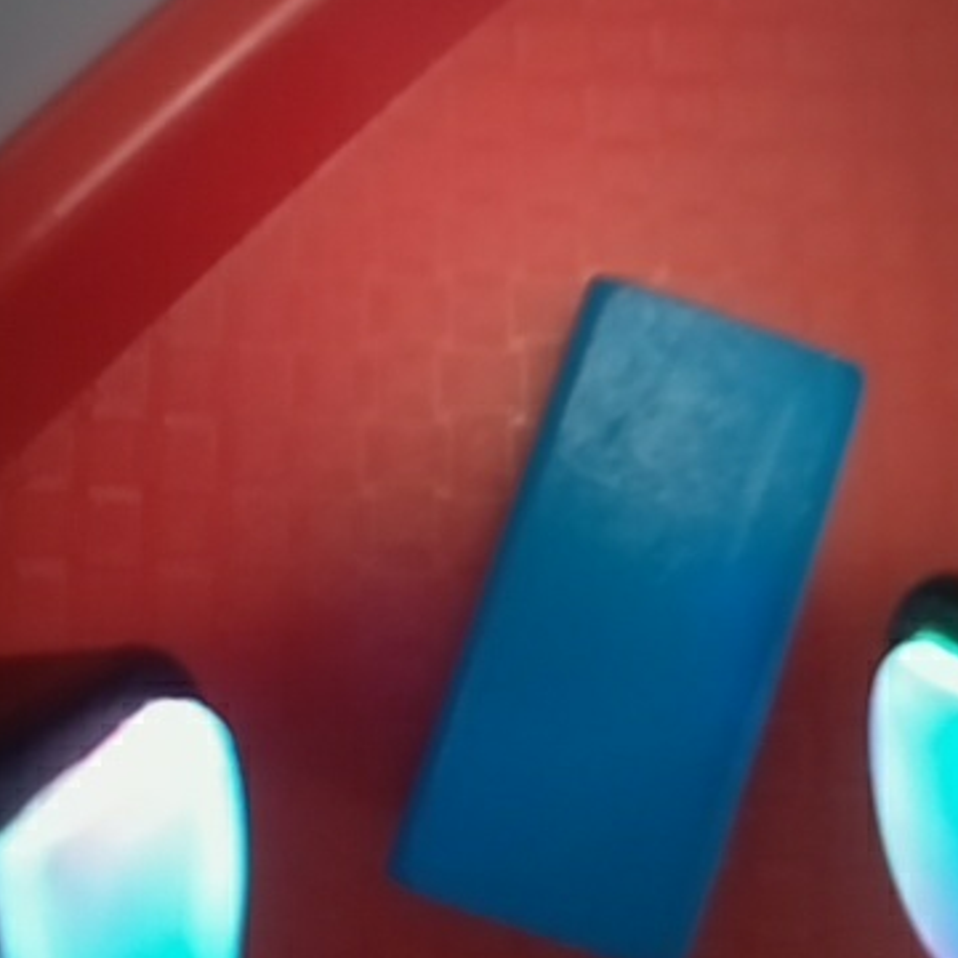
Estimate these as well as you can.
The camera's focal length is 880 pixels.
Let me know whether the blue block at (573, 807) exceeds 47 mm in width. no
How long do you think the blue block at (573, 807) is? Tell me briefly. Looks like 61 mm.
